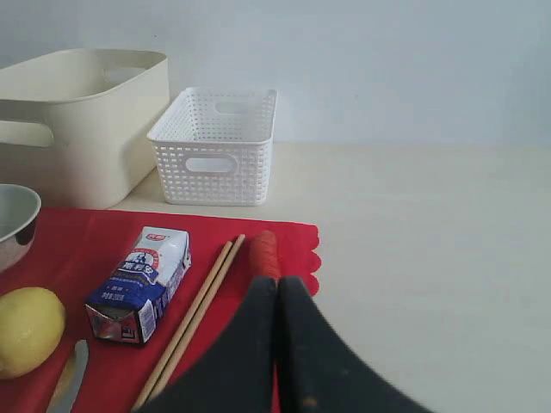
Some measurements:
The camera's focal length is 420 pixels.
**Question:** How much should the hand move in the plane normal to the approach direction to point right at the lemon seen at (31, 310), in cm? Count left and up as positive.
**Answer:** [+17.7, -11.8]

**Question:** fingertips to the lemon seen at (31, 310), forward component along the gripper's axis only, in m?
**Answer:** 0.164

